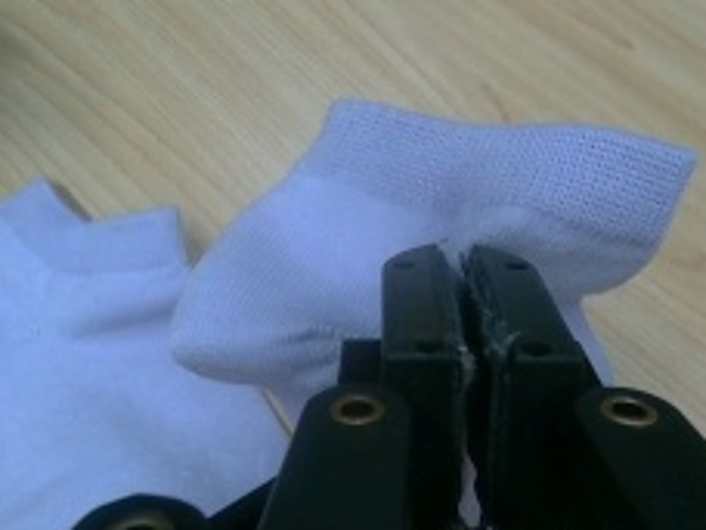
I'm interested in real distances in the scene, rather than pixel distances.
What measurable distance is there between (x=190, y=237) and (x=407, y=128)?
12.5 cm

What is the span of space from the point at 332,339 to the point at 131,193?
144 mm

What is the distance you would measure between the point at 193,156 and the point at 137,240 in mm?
48

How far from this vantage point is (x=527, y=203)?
0.323ft

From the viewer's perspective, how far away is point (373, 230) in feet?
0.340

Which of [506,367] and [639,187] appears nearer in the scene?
[506,367]

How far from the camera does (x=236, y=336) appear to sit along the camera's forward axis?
0.098 meters

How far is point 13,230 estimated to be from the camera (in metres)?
0.206

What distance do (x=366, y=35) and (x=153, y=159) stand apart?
0.092 m

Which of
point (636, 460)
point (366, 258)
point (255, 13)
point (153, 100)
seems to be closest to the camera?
point (636, 460)

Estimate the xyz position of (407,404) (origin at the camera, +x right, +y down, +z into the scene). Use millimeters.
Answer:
(6, 14, 68)

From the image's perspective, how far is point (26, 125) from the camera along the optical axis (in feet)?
0.768

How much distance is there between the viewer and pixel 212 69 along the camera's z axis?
246 mm

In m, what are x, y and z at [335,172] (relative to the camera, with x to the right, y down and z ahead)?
(-0.003, -0.015, 0.107)

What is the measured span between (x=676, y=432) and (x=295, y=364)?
0.174ft

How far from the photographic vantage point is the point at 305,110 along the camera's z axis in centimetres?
23.8

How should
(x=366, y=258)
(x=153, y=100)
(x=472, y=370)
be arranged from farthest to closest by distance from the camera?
(x=153, y=100), (x=366, y=258), (x=472, y=370)

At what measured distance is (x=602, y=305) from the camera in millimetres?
204

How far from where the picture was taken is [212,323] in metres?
0.098

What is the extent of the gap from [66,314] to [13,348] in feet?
0.056

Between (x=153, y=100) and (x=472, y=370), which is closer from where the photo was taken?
(x=472, y=370)

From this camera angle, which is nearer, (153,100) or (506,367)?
(506,367)

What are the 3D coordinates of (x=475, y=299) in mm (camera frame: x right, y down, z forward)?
(16, 5, 90)
